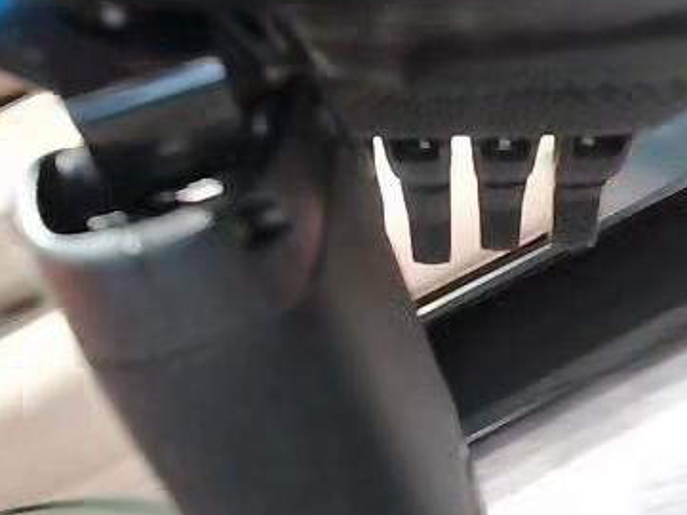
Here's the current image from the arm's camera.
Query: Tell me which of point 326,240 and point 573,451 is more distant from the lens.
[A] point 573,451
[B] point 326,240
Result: A
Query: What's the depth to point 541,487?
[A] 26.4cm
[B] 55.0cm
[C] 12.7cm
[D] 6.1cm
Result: B
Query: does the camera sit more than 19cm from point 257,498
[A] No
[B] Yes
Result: A
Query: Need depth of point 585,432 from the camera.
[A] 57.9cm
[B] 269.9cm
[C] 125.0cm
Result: A
